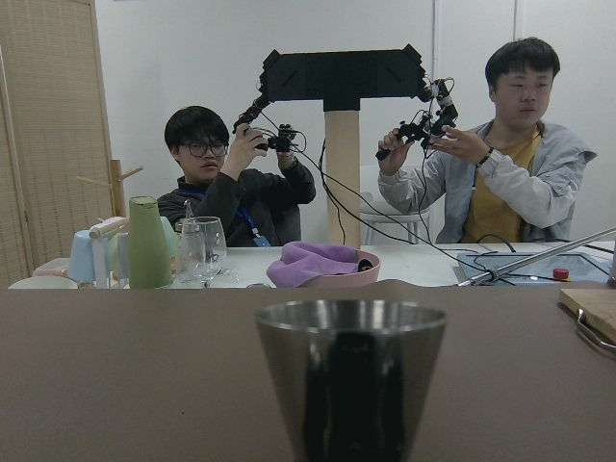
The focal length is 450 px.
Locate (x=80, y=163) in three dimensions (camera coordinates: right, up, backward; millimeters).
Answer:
(-1006, 310, -1971)

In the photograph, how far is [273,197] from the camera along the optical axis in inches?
64.84

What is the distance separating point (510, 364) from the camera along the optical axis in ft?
1.447

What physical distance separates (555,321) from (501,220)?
91.5cm

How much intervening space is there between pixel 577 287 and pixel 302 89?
0.832m

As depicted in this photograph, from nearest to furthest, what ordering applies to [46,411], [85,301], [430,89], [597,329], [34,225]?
[46,411] < [597,329] < [85,301] < [430,89] < [34,225]

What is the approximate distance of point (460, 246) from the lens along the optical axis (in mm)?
1294

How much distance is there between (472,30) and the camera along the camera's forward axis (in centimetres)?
236.9

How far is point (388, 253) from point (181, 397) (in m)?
0.922

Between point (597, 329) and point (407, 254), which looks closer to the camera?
point (597, 329)

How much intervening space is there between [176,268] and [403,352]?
0.639m

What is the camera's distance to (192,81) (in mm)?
2470

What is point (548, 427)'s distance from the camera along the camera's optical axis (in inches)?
13.60

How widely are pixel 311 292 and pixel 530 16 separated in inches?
93.91

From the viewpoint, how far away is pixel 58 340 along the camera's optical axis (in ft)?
1.720

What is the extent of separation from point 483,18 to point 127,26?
1.908 metres

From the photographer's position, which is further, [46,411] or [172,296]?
[172,296]

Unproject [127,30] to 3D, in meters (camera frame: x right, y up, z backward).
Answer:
(-0.985, 1.106, -2.429)

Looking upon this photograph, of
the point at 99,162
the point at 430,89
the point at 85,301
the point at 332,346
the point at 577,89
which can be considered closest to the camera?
the point at 332,346

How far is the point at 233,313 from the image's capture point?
58.8cm

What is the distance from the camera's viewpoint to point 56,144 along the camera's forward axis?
6.170ft

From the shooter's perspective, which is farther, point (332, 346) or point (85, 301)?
point (85, 301)

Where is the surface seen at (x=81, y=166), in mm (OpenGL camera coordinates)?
(-1002, 294, -1972)
